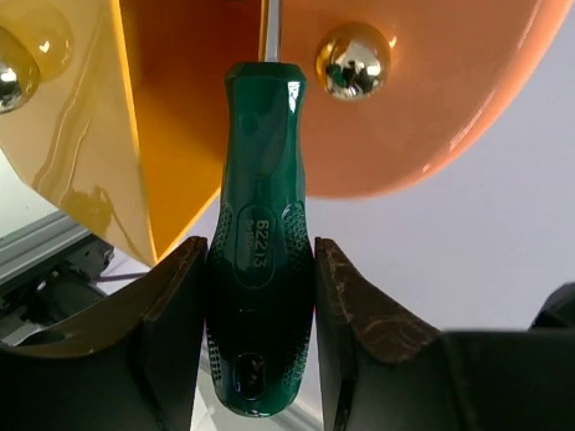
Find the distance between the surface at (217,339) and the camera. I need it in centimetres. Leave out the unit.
13.6

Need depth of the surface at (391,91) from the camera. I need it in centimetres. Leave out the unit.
15.4

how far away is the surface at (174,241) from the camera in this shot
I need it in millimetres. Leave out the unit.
219

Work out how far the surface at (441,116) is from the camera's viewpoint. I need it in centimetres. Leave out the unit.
15.5

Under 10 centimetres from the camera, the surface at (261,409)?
no

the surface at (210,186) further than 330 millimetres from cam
no

